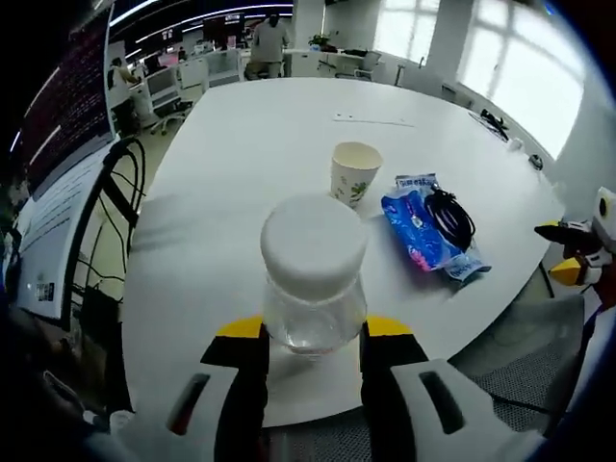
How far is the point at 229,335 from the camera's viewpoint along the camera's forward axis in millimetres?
81

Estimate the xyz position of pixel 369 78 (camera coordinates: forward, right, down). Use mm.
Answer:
(2435, 848, -2337)

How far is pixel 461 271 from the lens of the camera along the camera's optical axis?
0.23 metres

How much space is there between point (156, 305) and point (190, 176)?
0.816ft

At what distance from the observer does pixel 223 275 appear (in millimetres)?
230

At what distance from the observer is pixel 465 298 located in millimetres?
225

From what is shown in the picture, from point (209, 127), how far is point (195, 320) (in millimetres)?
493

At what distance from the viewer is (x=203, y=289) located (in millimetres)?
216

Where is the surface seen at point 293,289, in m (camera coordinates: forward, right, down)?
(0.061, -0.007, 0.019)

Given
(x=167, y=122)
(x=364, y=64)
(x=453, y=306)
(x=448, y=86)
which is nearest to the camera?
(x=453, y=306)

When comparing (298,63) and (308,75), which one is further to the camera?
(308,75)

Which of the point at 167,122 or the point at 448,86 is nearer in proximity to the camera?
the point at 448,86

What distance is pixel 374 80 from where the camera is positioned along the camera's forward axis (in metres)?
2.63

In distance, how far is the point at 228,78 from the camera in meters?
1.81

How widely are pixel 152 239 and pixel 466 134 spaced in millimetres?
1104

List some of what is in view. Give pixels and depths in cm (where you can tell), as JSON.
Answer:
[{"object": "clear jar", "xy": [313, 288]}, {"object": "white table", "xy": [241, 153], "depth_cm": 37.9}, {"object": "white lid", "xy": [313, 243], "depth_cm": 5.9}, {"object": "blue plastic packet", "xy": [424, 231], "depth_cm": 25.8}, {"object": "paper cup", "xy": [356, 173], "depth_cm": 24.5}]

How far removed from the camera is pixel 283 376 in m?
0.17

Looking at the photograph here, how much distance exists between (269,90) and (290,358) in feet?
2.77
